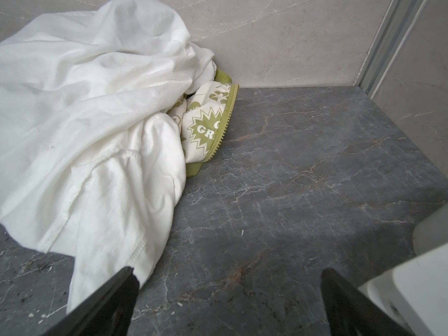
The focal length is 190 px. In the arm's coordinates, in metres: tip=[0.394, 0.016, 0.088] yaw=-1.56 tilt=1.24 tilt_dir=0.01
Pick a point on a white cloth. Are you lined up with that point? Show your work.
White cloth: pixel (78, 174)
Going straight down, the gripper lands at: (228, 308)
Gap right in the image ≈ -0.116 m
Gap up in the image ≈ 0.072 m
Image right, in the arm's axes = (cos(yaw), sin(yaw)) = (cos(-1.56), sin(-1.56)) = (0.011, -1.000)
Image up, in the arm's axes = (-sin(yaw), cos(yaw)) = (1.000, 0.011)
Move = gap right * image right + gap up * image up = -0.116 * (0.011, -1.000) + 0.072 * (1.000, 0.011) = (0.071, 0.117) m
Target = tip + move = (0.394, 0.016) + (0.071, 0.117) = (0.465, 0.133) m
Distance to move = sqrt(0.071^2 + 0.117^2) = 0.137 m
Lined up (within 0.02 m)? 0.137 >= 0.02, so no
